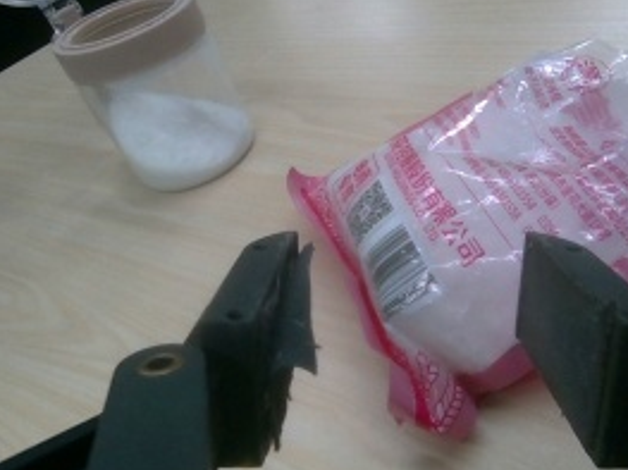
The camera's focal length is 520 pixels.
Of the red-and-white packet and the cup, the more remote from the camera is the cup.
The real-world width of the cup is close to 0.073 m.
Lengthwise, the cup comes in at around 0.113 m.
